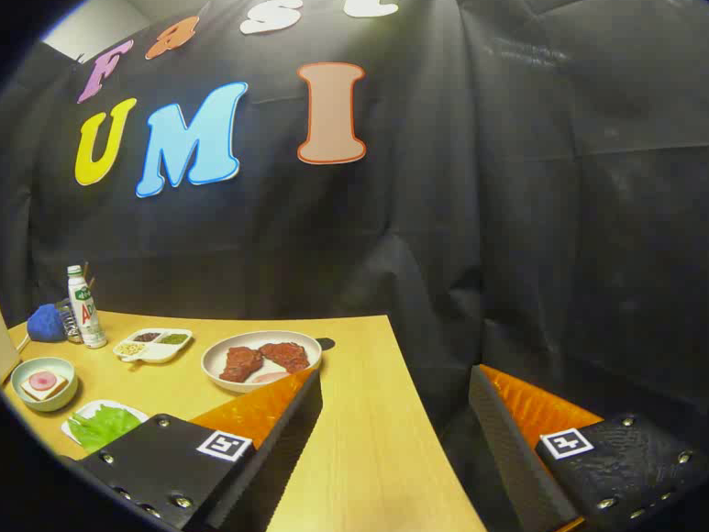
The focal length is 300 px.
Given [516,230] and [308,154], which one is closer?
[516,230]

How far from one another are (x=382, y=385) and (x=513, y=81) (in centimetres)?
76.2

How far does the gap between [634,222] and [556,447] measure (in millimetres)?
570

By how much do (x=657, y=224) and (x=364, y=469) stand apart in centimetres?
62.3

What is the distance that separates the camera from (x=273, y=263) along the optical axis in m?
0.683

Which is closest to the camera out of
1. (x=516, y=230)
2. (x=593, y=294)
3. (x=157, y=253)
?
(x=593, y=294)

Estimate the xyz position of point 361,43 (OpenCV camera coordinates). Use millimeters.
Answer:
(-12, -657, 573)

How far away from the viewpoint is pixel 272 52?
58.0 centimetres

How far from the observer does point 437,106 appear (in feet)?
1.926

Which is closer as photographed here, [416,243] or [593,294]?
[593,294]

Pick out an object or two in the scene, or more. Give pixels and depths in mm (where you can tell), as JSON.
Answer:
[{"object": "white bottle", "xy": [83, 307]}, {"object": "pale bowl", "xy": [44, 382]}, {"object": "wooden table", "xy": [356, 463], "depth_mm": 238}, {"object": "small white tray", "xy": [83, 412]}, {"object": "white plate", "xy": [261, 360], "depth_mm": 454}]

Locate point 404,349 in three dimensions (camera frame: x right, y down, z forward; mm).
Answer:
(115, 233, 700)

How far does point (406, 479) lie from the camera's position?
0.207 m

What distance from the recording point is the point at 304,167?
63.5 cm

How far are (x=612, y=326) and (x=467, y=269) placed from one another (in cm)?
35.8

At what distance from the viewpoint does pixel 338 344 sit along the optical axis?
540 millimetres

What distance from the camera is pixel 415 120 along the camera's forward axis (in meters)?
0.604

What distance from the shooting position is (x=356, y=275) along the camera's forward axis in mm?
692
